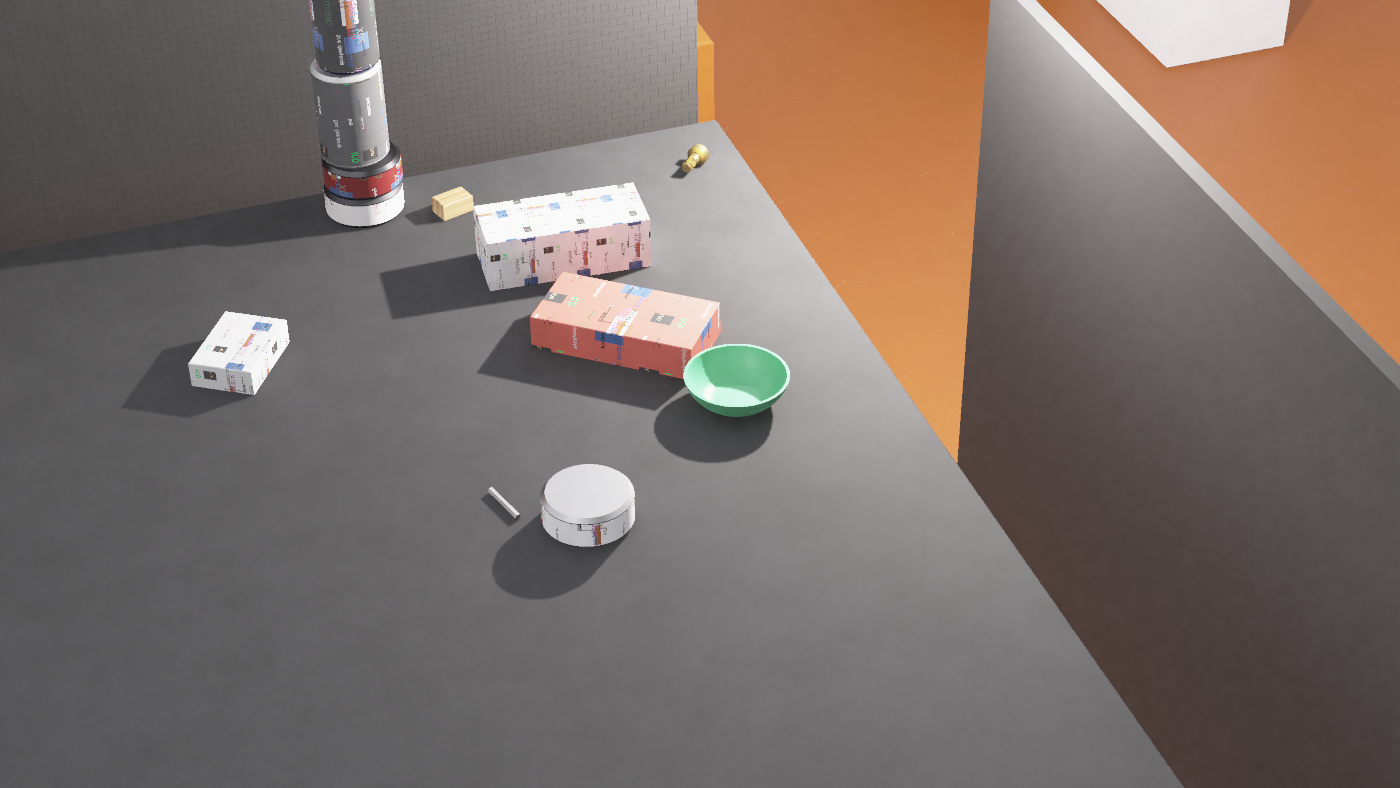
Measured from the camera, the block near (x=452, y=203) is 2.55m away.
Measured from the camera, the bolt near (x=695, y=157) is 2.63m away.
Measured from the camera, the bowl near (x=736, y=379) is 2.31m away.
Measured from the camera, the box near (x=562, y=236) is 2.43m away.
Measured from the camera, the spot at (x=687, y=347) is 2.30m away.
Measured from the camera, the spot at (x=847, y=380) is 2.32m away.
